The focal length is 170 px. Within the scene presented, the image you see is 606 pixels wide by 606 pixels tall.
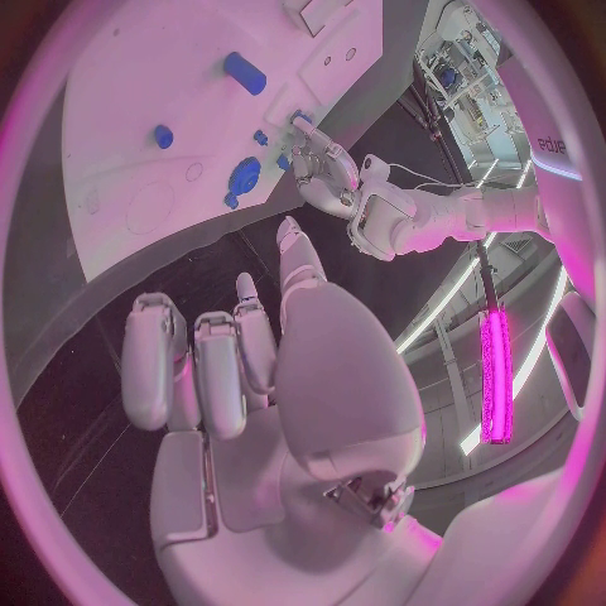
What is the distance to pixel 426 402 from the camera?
2038 mm

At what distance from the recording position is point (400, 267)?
43.06 inches

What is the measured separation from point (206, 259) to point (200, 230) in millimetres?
513

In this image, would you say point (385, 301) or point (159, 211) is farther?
point (385, 301)

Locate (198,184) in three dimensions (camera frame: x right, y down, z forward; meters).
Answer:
(-0.131, -0.125, 0.183)

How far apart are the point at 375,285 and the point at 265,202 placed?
3.214 feet

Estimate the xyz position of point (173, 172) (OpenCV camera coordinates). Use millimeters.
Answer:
(-133, -112, 134)

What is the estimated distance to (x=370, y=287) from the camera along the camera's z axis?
1159 mm

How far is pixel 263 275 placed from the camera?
0.93m

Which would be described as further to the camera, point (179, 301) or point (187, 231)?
point (179, 301)

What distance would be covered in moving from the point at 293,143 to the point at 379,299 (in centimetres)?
110.9

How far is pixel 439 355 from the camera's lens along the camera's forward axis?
6.797 ft

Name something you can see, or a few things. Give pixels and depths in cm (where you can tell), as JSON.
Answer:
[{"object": "knob", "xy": [243, 177], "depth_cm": 23.2}, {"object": "cylinder", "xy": [245, 72]}, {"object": "board", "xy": [152, 62]}]

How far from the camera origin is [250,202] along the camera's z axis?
1.174 ft

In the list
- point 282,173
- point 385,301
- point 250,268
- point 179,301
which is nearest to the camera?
point 282,173

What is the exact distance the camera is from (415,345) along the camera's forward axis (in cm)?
273.9

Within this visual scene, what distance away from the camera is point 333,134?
1.231 ft

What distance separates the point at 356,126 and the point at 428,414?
3124mm
